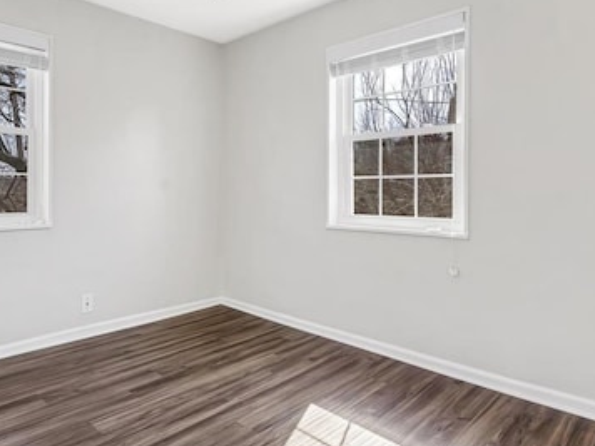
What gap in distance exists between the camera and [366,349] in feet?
10.8

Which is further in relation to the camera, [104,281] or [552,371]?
[104,281]

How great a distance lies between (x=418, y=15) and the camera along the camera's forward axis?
2.93 metres

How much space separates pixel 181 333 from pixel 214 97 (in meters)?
2.24

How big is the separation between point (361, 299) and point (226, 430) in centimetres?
152

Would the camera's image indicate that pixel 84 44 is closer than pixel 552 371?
No

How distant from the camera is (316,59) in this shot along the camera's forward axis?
3.50 m

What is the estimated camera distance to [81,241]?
10.3 ft

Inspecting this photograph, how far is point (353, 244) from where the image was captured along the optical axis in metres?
3.35

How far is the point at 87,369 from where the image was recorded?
2.63m

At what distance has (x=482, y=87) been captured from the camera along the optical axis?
2.73 meters

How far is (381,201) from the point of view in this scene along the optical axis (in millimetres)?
3324

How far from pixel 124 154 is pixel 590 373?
10.9 feet

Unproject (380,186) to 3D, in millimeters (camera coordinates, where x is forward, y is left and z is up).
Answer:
(3324, -577, 276)

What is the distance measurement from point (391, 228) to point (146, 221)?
201cm

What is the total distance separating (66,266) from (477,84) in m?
3.03

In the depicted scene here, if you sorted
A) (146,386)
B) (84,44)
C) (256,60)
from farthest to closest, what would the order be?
(256,60) → (84,44) → (146,386)

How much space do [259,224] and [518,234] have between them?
2.07 m

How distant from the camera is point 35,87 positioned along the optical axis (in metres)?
2.88

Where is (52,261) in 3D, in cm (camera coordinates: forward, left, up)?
(297, 181, -28)

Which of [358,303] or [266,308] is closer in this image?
[358,303]

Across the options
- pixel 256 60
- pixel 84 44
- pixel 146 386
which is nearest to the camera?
pixel 146 386

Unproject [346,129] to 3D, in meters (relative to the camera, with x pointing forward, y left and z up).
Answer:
(3.48, -0.36, 0.74)
